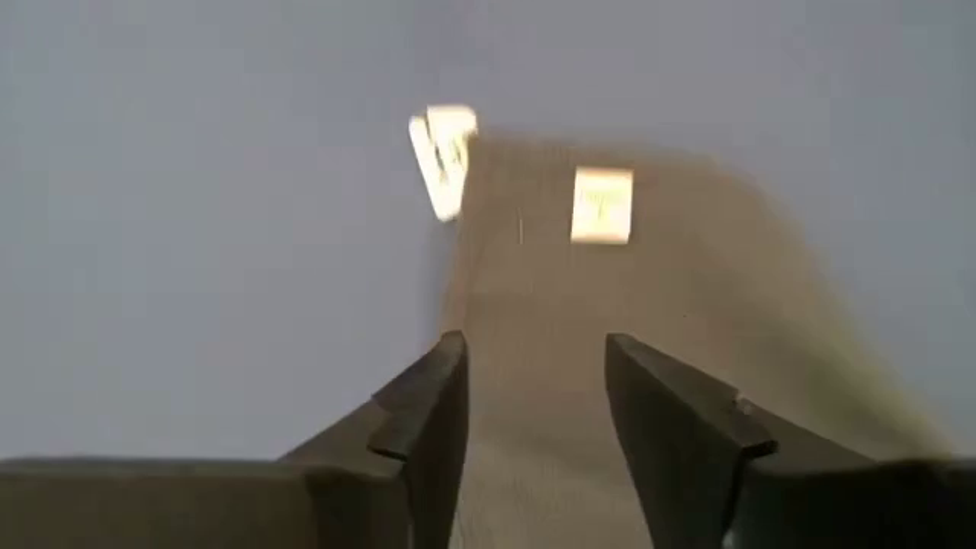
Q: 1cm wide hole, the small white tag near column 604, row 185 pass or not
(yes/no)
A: No
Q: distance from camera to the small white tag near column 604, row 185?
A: 21.2cm
